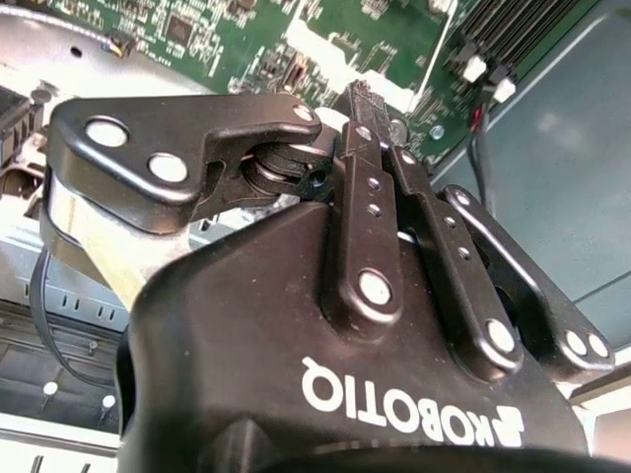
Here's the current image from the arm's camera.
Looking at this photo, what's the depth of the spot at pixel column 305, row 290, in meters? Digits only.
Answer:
0.064
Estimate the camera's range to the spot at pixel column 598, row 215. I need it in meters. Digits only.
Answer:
0.166
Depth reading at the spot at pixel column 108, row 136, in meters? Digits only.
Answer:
0.067
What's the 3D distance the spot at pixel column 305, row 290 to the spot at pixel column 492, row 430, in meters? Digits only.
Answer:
0.036
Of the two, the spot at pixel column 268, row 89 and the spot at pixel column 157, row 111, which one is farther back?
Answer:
spot at pixel column 268, row 89
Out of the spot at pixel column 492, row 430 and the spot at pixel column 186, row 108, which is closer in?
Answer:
spot at pixel column 492, row 430
